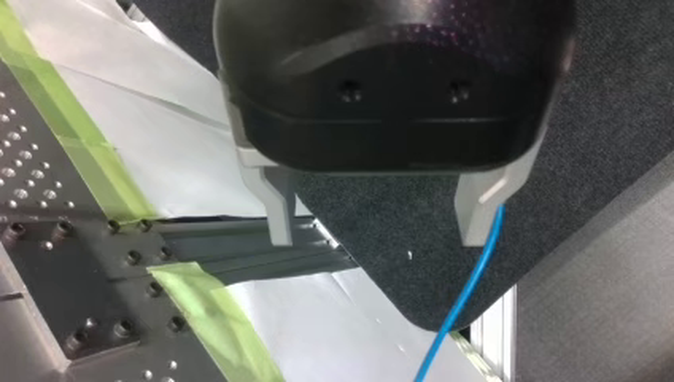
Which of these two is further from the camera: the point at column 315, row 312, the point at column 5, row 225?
The point at column 315, row 312
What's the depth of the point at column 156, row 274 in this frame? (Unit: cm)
35.2 centimetres
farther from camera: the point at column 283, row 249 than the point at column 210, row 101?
No
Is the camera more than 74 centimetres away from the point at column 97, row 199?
No
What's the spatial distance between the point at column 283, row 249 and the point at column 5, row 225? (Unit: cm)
28.9 centimetres
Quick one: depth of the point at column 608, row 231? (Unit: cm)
70.4 centimetres
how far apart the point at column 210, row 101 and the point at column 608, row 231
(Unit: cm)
61.3 centimetres
